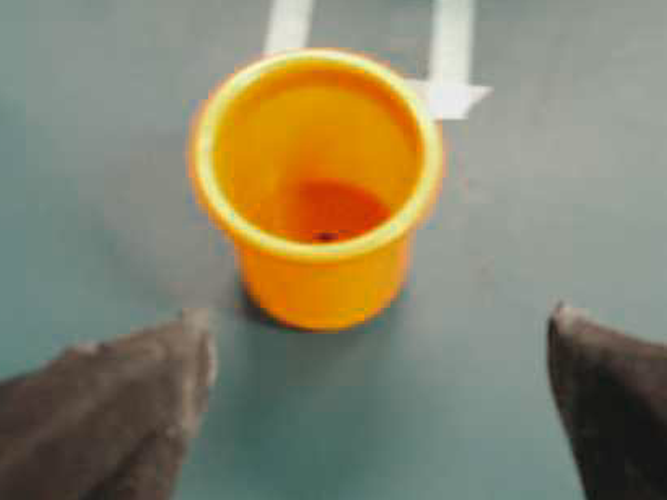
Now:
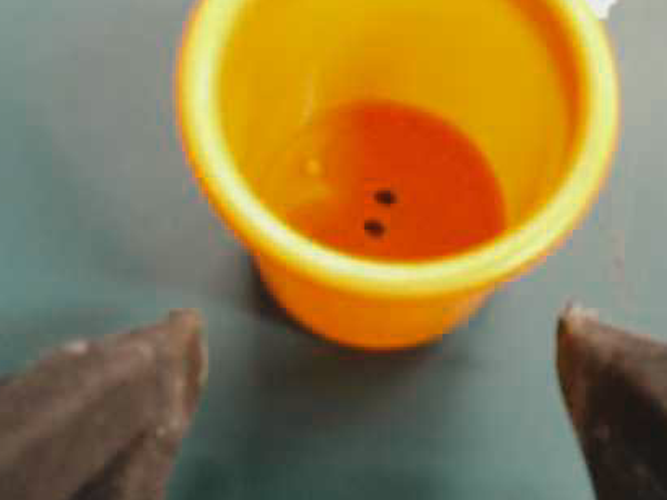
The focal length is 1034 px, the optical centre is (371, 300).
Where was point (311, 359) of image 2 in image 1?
[283, 344]
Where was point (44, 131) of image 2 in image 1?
[101, 216]
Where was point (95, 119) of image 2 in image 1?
[133, 206]
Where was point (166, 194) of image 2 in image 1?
[183, 249]
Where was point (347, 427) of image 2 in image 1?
[309, 385]
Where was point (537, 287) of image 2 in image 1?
[428, 289]
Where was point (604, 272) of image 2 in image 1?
[471, 277]
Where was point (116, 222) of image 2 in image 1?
[151, 269]
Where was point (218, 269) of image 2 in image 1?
[219, 293]
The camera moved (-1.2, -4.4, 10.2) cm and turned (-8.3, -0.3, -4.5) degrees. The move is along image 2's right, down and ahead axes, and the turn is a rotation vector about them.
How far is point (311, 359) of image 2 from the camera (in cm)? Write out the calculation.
In image 1: (283, 344)
Lens distortion: small
Without the rotation = (283, 344) rotated by (8.3, 0.3, 4.5) degrees = (291, 187)
Shift in y = 187 - 359 = -172 px
Pixels from centre = 187 - 300 = -113 px
Depth = (focal length · move down - pixels from centre · move ahead) / shift = (1034 · (-4.4) - (-113) · 10.2) / (-172) = (-4549.6 - (-1152.6)) / (-172) = -3397 / (-172) = 19.8 cm
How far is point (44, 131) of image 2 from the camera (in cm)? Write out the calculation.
In image 1: (101, 216)
Lens distortion: small
Without the rotation = (101, 216) rotated by (8.3, 0.3, 4.5) degrees = (114, 41)
Shift in y = 41 - 131 = -90 px
Pixels from centre = 41 - 300 = -259 px
Depth = (focal length · move down - pixels from centre · move ahead) / shift = (1034 · (-4.4) - (-259) · 10.2) / (-90) = (-4549.6 - (-2641.8)) / (-90) = -1907.8 / (-90) = 21.2 cm
